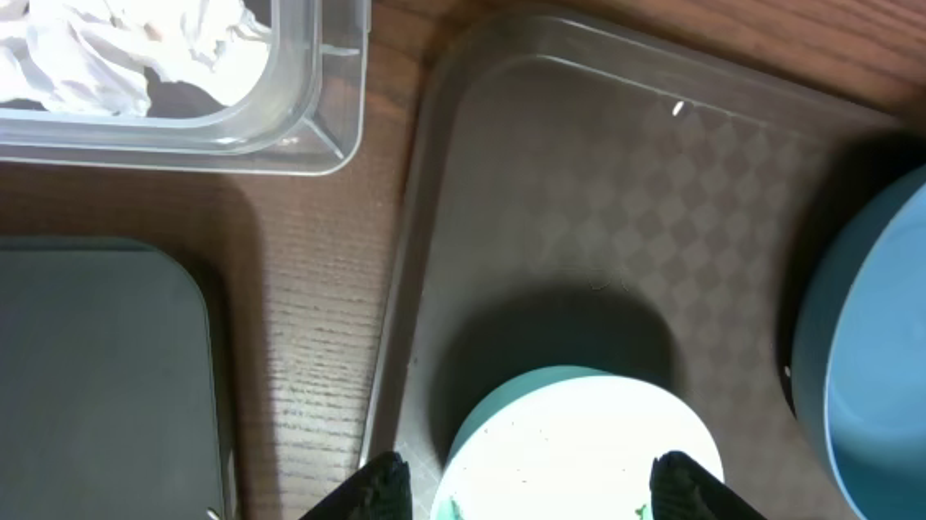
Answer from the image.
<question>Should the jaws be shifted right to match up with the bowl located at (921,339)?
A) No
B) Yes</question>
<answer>B) Yes</answer>
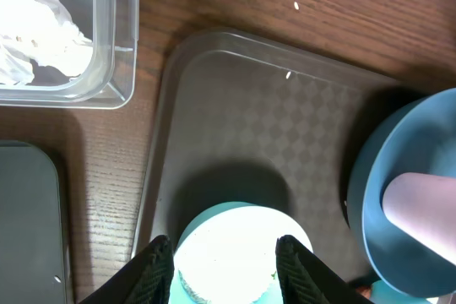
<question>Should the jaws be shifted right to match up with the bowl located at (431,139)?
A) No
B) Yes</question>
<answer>B) Yes</answer>
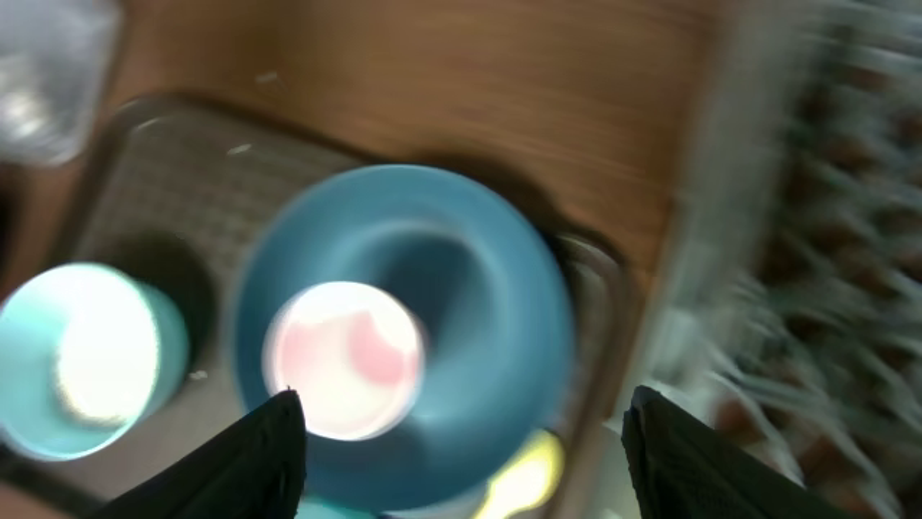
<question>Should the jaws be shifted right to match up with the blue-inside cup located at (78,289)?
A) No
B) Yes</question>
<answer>A) No</answer>
